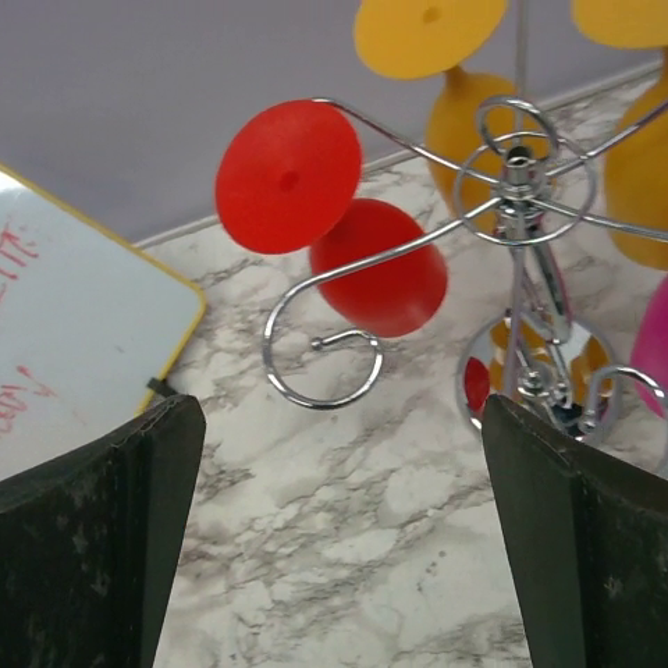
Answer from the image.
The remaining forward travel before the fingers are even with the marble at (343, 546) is 102 mm.
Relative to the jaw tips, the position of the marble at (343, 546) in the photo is lower.
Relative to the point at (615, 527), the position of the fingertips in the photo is higher.
